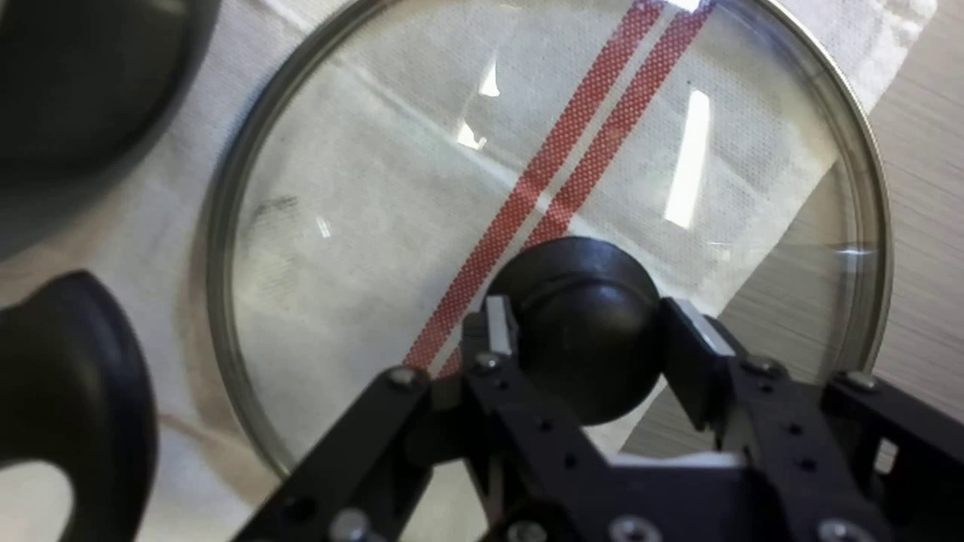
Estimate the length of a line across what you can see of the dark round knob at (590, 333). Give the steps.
True size ≈ 5.6 cm
Opposite edges: (554, 239), (622, 416)
Size in the image = sqrt((622 - 554)^2 + (416 - 239)^2) = 190 px
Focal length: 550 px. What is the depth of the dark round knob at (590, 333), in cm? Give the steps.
Distance from the camera = focal length * true size / size in the image = 550 * 5.6 / 190 = 16.2 cm
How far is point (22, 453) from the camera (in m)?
0.10
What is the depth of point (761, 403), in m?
0.10
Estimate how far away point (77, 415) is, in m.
0.10
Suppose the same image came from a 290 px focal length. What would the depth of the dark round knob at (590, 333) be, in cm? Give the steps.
Distance from the camera = focal length * true size / size in the image = 290 * 5.6 / 190 = 8.5 cm
